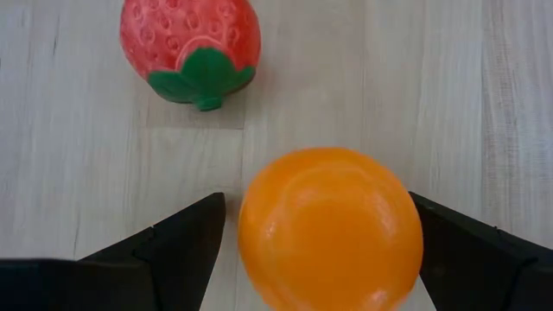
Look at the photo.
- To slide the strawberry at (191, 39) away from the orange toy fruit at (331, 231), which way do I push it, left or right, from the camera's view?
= left
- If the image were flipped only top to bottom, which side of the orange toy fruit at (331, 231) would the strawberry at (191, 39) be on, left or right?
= left
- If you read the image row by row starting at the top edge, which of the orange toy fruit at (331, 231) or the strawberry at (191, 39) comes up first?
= the strawberry
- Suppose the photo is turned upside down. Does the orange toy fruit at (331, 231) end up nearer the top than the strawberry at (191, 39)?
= yes
